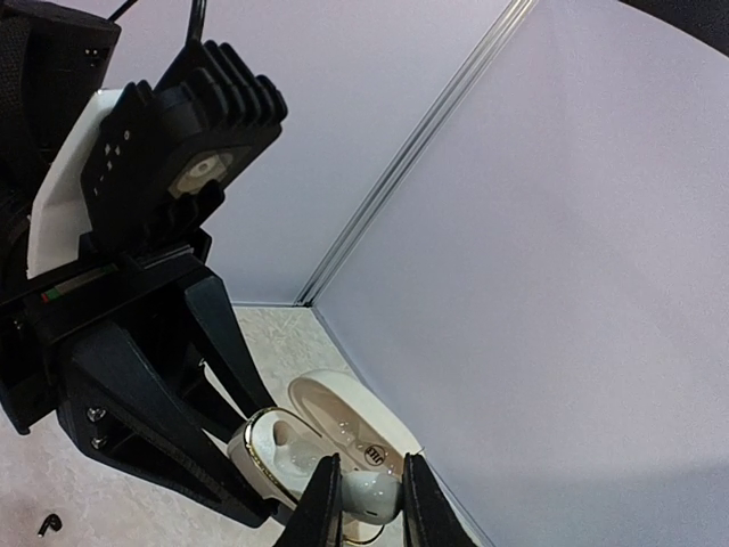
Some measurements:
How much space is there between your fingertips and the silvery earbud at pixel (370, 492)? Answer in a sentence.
The silvery earbud at pixel (370, 492) is located 0.3 inches from the end effector's fingertips.

